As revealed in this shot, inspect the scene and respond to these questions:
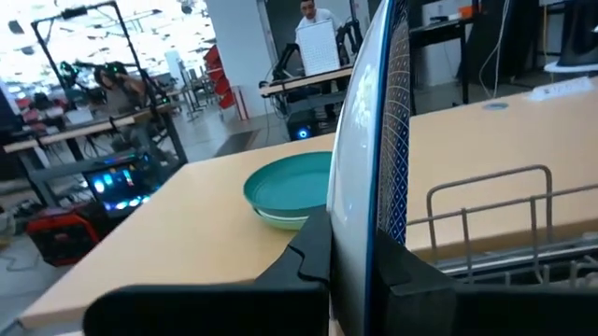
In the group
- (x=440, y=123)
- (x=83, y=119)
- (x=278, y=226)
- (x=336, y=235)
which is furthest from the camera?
(x=83, y=119)

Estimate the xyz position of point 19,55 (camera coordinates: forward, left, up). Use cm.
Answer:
(347.8, 327.6, 133.4)

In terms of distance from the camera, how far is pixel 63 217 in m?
2.20

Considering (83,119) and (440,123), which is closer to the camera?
(440,123)

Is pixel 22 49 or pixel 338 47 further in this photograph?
pixel 22 49

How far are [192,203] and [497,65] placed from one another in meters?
3.20

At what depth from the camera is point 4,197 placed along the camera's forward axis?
345.4 centimetres

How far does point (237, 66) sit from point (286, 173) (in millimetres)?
4679

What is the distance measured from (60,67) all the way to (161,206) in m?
3.69

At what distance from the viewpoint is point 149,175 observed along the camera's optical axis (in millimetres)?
2656

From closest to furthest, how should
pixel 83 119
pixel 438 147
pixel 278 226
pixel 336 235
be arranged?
1. pixel 336 235
2. pixel 278 226
3. pixel 438 147
4. pixel 83 119

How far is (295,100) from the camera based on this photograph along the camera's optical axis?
10.725ft

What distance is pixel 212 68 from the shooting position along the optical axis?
5039 mm

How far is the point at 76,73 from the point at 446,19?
3.86m

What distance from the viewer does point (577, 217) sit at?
42.2 cm

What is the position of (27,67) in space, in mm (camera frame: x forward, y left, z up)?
(3523, 3223, 1210)

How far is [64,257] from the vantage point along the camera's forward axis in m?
2.34

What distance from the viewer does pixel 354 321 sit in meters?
0.07

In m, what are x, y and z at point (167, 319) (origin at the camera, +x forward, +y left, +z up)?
(0.036, 0.016, -0.018)

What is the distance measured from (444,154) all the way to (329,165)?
0.28 meters

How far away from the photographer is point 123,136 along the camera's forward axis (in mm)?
2951

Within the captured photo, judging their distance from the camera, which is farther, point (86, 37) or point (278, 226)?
point (86, 37)

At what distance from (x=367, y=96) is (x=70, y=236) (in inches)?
112.20
